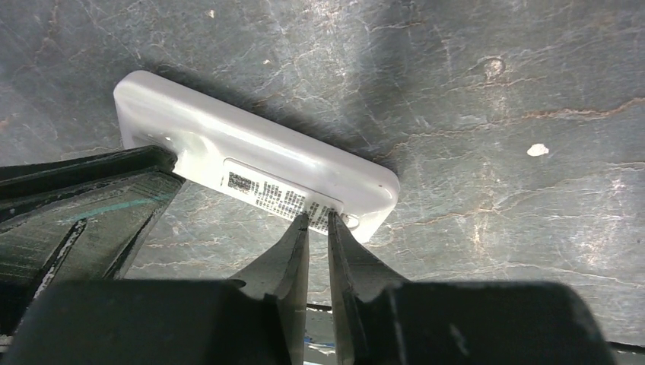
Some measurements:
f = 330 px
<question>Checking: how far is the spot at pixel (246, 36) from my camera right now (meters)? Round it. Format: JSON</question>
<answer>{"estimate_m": 0.13}</answer>
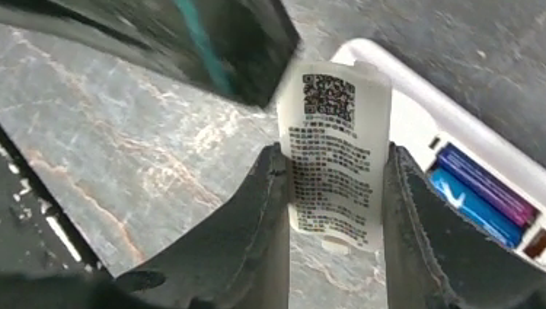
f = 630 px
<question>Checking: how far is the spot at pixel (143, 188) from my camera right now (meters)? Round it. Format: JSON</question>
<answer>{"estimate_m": 0.31}</answer>
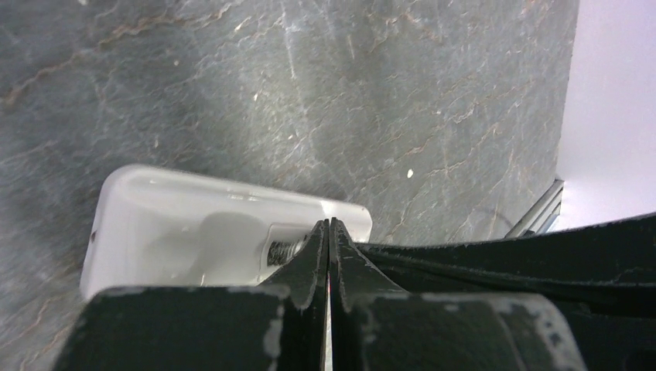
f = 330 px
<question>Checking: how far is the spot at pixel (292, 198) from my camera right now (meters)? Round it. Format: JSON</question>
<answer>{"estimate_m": 0.15}</answer>
